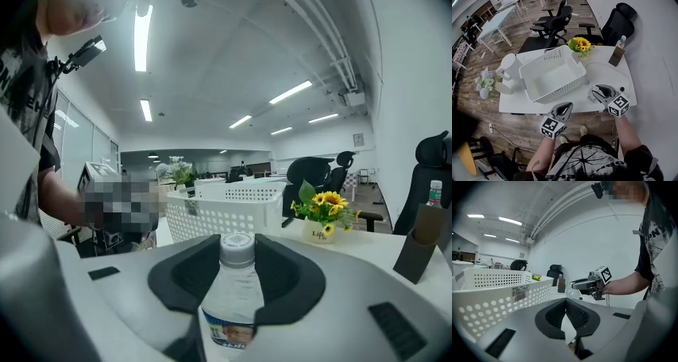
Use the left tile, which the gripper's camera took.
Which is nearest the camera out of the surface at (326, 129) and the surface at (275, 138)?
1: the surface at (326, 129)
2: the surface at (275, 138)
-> 1: the surface at (326, 129)
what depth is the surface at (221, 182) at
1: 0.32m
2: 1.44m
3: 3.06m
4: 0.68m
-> 4: 0.68m
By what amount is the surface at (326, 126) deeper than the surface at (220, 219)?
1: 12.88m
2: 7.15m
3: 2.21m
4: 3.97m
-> 4: 3.97m
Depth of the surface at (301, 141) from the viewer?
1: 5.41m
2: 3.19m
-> 1: 5.41m
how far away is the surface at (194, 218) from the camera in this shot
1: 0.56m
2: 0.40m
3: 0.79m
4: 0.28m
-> 4: 0.28m
